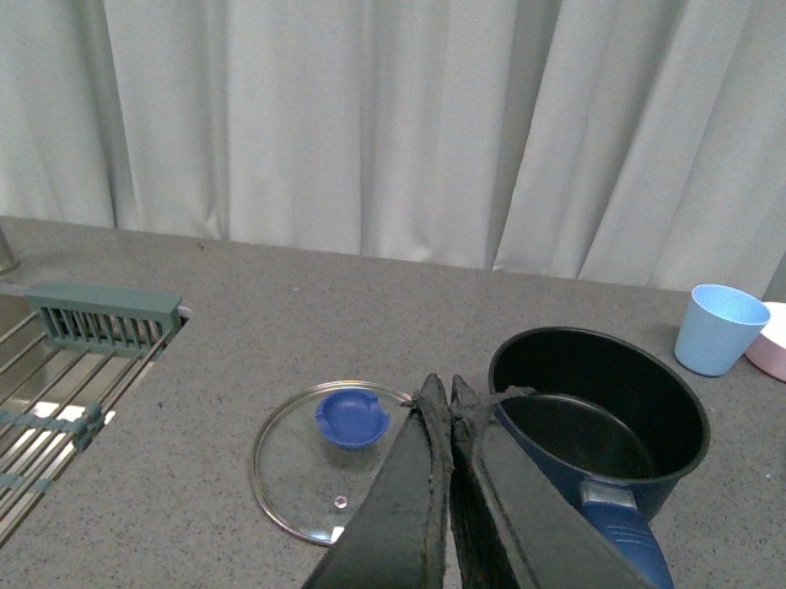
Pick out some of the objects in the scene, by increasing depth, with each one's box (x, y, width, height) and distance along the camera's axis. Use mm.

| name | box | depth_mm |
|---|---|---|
| glass pot lid | [251, 380, 160, 166] | 397 |
| blue bowl | [316, 388, 73, 62] | 403 |
| blue saucepan | [489, 328, 221, 261] | 461 |
| light blue cup | [674, 285, 96, 92] | 503 |
| dish drying rack | [0, 282, 183, 265] | 642 |

